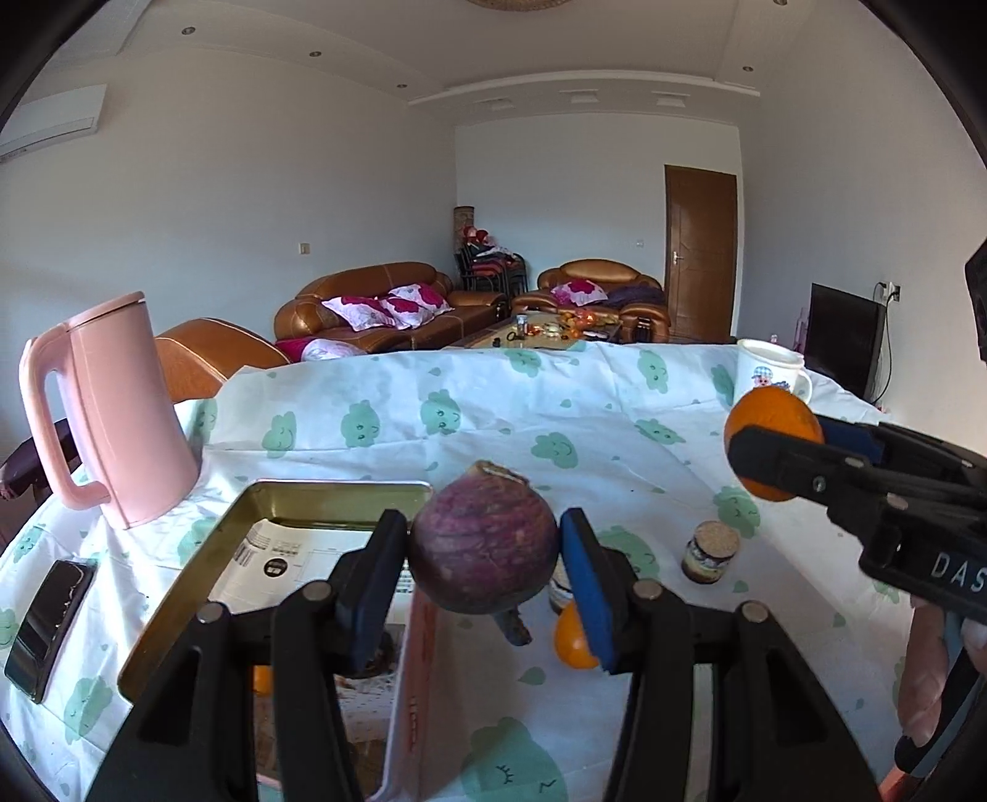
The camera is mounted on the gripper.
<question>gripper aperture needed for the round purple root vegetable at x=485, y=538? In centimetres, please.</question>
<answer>Around 4.4 cm across.</answer>
